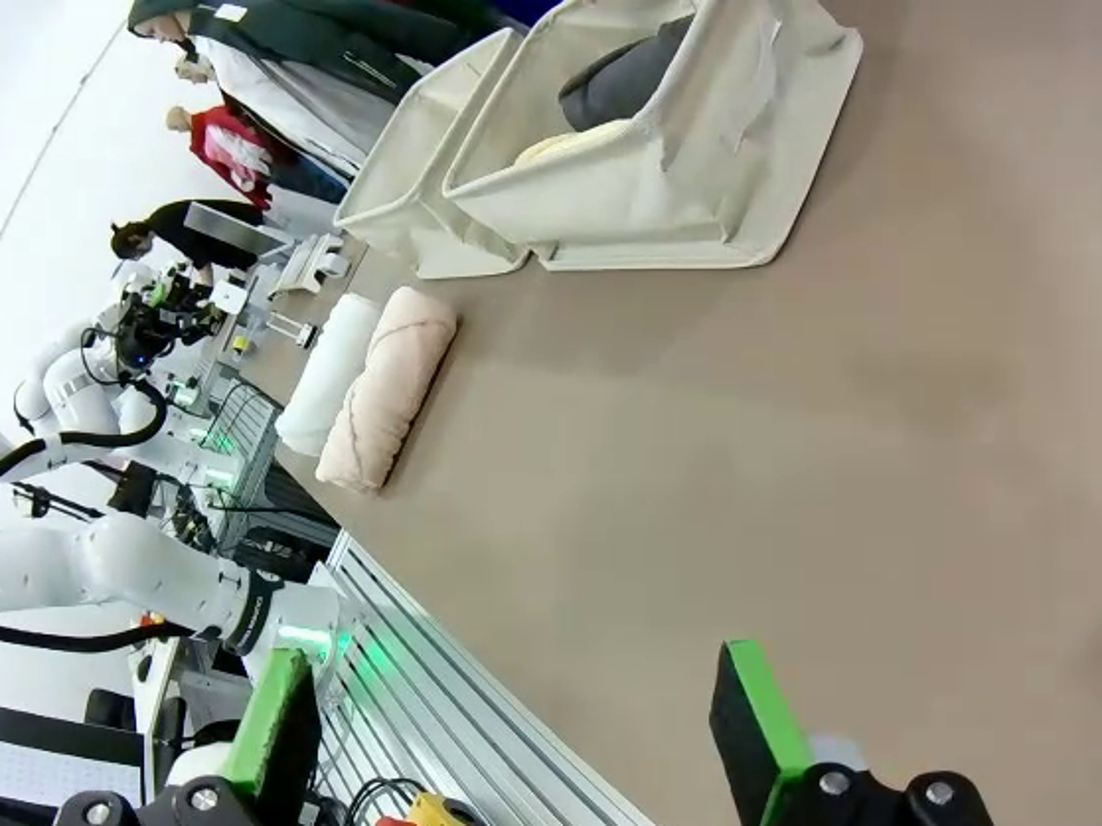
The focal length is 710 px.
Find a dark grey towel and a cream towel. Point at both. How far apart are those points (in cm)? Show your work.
Dark grey towel: at (609, 89), depth ≈ 47.9 cm
Cream towel: at (415, 330), depth ≈ 68.6 cm
Gap across the image ≈ 22.7 cm
Depth gap = 68.6 - 47.9 = 20.7 cm
Total distance = √(gap across the image² + depth gap²) = √(22.7² + 20.7²) = 30.7 cm
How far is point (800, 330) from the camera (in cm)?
37.2
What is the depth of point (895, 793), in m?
0.09
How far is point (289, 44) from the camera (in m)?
1.41
